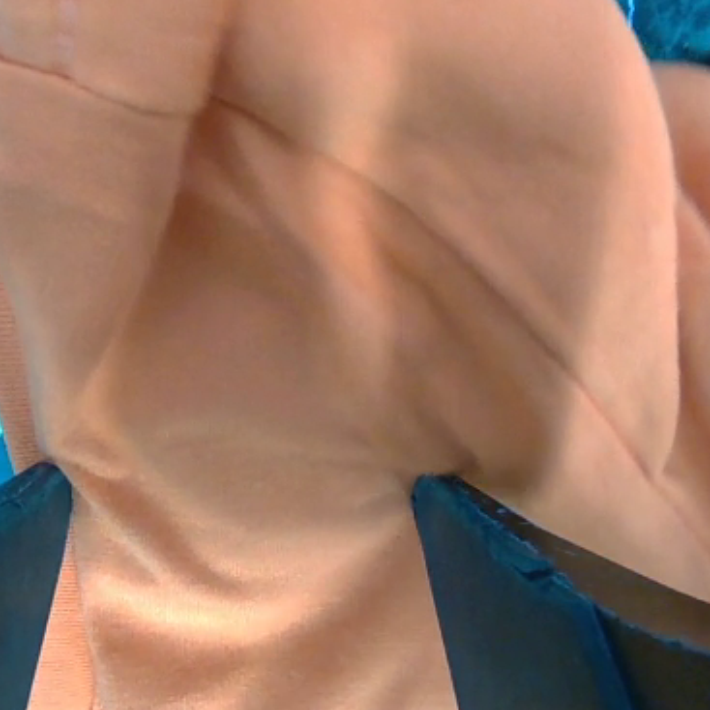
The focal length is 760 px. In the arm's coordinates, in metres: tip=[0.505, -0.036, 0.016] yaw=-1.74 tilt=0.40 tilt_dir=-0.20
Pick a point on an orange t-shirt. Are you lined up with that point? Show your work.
Orange t-shirt: at (314, 209)
Spot straight below the gripper: (240, 480)
Offset right in the image ≈ 0.011 m
Offset up in the image ≈ 0.057 m
Image right, in the arm's axes = (cos(yaw), sin(yaw)) = (cos(-1.74), sin(-1.74)) = (-0.168, -0.986)
Image up, in the arm's axes = (-sin(yaw), cos(yaw)) = (0.986, -0.168)
Move = offset right · image right + offset up · image up = 0.011 · (-0.168, -0.986) + 0.057 · (0.986, -0.168) = (0.054, -0.020) m
Goal = tip + move = (0.505, -0.036) + (0.054, -0.020) = (0.559, -0.056) m
Length of the move = √(0.054² + (-0.020)²) = 0.058 m
Lined up (within 0.02 m)? 0.058 ≥ 0.02, so no
